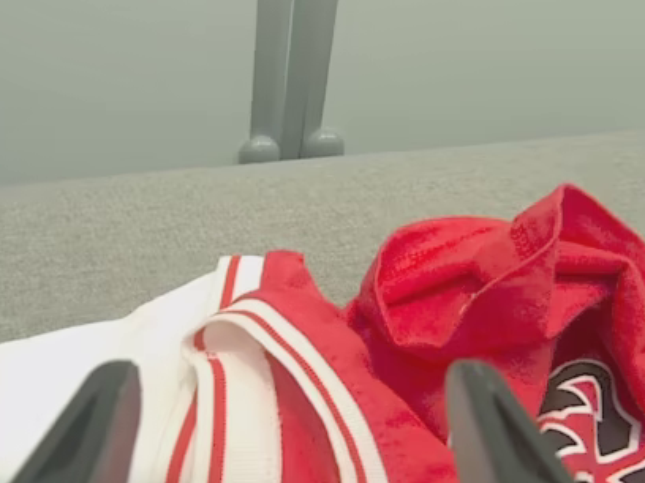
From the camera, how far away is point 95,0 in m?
0.617

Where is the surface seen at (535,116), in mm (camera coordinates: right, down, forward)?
(220, -129, 849)

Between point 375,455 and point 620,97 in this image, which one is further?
point 620,97

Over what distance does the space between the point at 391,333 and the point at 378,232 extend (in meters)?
0.128

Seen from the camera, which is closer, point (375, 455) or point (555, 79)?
point (375, 455)

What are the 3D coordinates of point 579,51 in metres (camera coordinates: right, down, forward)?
(0.255, -0.188, 0.824)

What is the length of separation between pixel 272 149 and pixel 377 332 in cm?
51.9

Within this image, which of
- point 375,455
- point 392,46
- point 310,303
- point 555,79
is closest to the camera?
point 375,455

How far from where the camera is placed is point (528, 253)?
24.2cm

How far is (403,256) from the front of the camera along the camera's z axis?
0.880 feet

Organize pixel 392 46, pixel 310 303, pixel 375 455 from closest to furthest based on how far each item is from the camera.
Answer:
pixel 375 455 < pixel 310 303 < pixel 392 46

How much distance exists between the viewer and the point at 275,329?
21.6cm

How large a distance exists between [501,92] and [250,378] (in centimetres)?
66.8

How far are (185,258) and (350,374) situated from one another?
0.434 ft

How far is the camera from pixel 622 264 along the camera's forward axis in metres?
0.255

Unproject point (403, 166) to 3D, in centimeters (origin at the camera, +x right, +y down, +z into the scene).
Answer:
(4.4, -4.1, 44.5)

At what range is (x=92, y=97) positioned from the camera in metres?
0.653

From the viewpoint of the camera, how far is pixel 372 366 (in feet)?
0.762

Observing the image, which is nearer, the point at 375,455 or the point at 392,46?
the point at 375,455

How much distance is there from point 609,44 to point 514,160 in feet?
1.423

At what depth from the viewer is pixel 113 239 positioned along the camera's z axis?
0.337m

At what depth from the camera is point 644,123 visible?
35.69 inches

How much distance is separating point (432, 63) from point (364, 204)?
0.418m
